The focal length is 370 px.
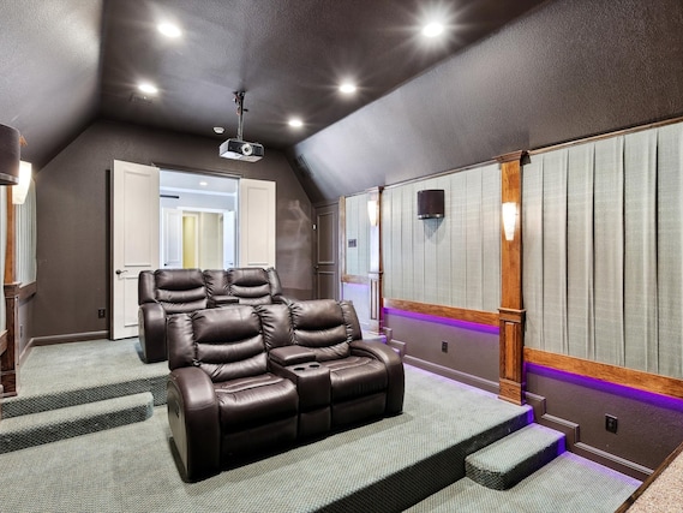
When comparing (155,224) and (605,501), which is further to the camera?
(155,224)

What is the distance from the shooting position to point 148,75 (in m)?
3.46

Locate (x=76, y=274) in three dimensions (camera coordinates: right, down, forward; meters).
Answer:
(-3.29, 0.22, 4.64)

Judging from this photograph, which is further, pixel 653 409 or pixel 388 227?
pixel 388 227

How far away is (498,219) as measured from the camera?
357 cm

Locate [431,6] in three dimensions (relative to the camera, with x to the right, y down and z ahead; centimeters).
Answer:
(59, -163, 241)

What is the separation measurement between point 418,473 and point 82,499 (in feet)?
6.26

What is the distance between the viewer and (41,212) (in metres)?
4.45

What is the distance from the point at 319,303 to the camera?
3460 mm

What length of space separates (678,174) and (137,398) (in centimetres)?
433

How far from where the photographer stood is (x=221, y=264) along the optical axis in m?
9.86

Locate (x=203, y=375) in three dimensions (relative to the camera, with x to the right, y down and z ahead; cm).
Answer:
(-89, 77, 242)

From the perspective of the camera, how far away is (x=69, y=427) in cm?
271

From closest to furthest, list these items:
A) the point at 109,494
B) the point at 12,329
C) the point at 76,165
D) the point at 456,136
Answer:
1. the point at 109,494
2. the point at 12,329
3. the point at 456,136
4. the point at 76,165

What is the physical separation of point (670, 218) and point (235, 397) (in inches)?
122

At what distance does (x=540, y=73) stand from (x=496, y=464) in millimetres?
2813

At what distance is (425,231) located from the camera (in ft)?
14.3

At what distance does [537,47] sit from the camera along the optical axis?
8.50 feet

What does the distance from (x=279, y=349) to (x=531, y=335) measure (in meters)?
2.22

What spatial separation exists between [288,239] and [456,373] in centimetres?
360

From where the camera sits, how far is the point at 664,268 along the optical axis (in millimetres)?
2513

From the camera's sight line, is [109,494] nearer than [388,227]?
Yes

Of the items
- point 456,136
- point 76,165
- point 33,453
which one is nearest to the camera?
point 33,453
